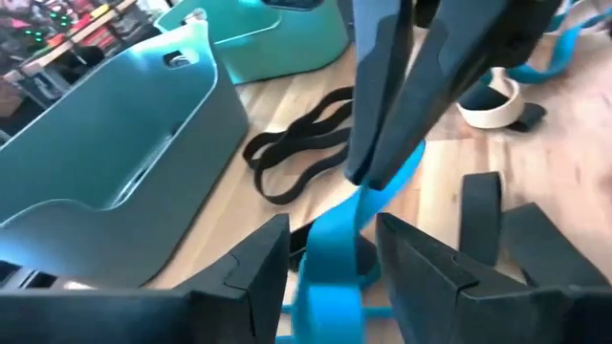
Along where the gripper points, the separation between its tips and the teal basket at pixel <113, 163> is 27 centimeters.
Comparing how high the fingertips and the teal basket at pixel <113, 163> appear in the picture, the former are lower.
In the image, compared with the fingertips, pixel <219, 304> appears lower.
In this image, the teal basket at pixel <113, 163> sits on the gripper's left.
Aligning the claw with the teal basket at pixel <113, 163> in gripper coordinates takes 26 centimeters to the left and 6 centimeters down.
